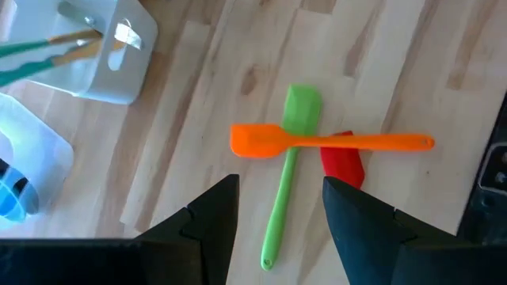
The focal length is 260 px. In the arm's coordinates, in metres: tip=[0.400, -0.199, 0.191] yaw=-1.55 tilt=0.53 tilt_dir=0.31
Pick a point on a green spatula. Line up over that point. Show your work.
Green spatula: pixel (287, 171)
Where the gripper would land: (291, 186)
Error right in the picture ≈ -0.004 m
Error up in the picture ≈ 0.016 m
Picture right, in the arm's axes = (cos(yaw), sin(yaw)) = (cos(-1.55), sin(-1.55)) = (0.021, -1.000)
Picture up, in the arm's axes = (-sin(yaw), cos(yaw)) = (1.000, 0.021)
Move = error right · picture right + error up · picture up = -0.004 · (0.021, -1.000) + 0.016 · (1.000, 0.021) = (0.016, 0.004) m
Target = tip + move = (0.400, -0.199) + (0.016, 0.004) = (0.416, -0.195) m
Length of the move = √(0.016² + 0.004²) = 0.016 m
Lined up already (within 0.02 m)? 0.016 < 0.02, so yes
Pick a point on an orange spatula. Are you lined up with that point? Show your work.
Orange spatula: pixel (325, 142)
Where the gripper would land: (291, 186)
Error right in the picture ≈ 0.037 m
Error up in the picture ≈ 0.045 m
Picture right, in the arm's axes = (cos(yaw), sin(yaw)) = (cos(-1.55), sin(-1.55)) = (0.021, -1.000)
Picture up, in the arm's axes = (-sin(yaw), cos(yaw)) = (1.000, 0.021)
Move = error right · picture right + error up · picture up = 0.037 · (0.021, -1.000) + 0.045 · (1.000, 0.021) = (0.046, -0.036) m
Target = tip + move = (0.400, -0.199) + (0.046, -0.036) = (0.446, -0.235) m
Length of the move = √(0.046² + (-0.036)²) = 0.058 m
Lined up (within 0.02 m)? 0.058 ≥ 0.02, so no
